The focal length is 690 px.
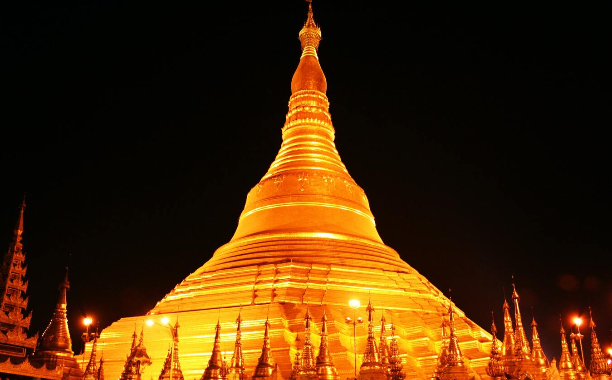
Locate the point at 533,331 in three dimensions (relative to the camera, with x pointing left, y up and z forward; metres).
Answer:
(-6.09, -3.77, 18.48)

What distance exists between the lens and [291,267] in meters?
22.1

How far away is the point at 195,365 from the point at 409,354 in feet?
19.9

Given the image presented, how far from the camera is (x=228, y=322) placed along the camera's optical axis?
20197 millimetres

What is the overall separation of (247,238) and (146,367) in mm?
6772

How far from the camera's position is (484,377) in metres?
18.2

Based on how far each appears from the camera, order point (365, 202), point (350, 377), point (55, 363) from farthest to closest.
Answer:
point (365, 202)
point (55, 363)
point (350, 377)

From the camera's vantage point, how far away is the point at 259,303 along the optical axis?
67.6 ft

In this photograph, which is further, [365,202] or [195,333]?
[365,202]

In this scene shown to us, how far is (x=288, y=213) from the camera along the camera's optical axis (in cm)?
2542

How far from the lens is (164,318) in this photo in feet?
61.4

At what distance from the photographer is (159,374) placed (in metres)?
18.6

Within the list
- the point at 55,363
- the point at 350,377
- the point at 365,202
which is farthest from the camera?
the point at 365,202

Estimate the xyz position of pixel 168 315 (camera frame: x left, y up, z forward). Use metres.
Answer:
(4.26, -3.88, 21.48)

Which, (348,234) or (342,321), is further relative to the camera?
(348,234)

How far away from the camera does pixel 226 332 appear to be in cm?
2001

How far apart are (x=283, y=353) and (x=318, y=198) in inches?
319

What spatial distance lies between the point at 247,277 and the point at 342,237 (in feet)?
13.4

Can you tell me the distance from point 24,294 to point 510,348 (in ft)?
50.9

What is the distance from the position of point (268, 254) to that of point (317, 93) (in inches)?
365

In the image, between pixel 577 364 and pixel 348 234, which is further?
pixel 348 234

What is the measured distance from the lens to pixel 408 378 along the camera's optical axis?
18094 millimetres

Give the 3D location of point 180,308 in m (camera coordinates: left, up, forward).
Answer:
(3.97, -3.74, 21.97)
